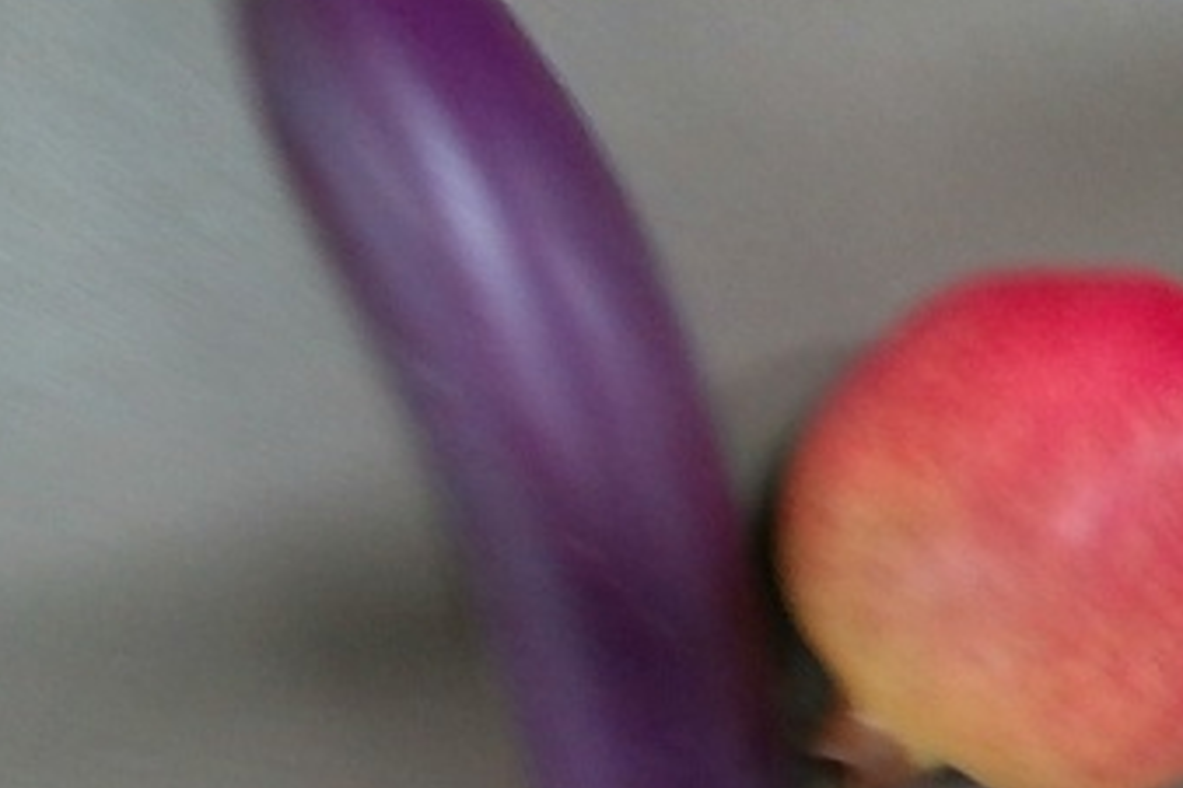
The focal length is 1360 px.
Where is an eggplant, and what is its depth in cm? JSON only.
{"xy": [467, 204], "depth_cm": 17.1}
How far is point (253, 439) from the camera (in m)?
0.200
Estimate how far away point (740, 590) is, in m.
0.194
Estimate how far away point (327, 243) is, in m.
0.185
